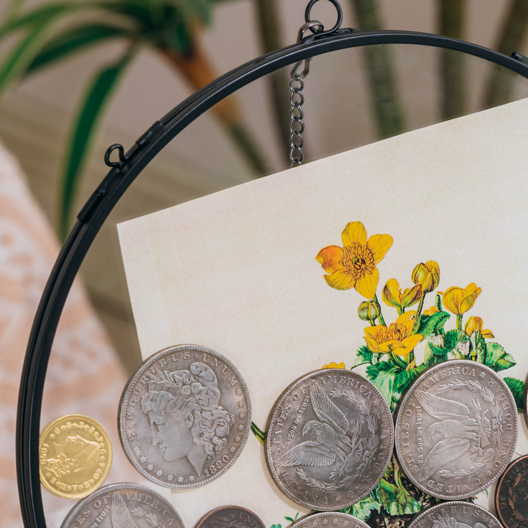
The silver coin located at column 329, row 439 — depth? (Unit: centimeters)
Around 44 centimeters.
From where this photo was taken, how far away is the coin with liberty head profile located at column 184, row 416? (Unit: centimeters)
I'd estimate 42 centimeters.
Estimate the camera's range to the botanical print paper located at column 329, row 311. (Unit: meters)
It's roughly 0.44 meters from the lens.
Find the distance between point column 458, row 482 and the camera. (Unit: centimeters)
45 centimeters or so.
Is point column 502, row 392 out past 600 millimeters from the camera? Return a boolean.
False
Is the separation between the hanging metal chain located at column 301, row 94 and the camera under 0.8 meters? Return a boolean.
True
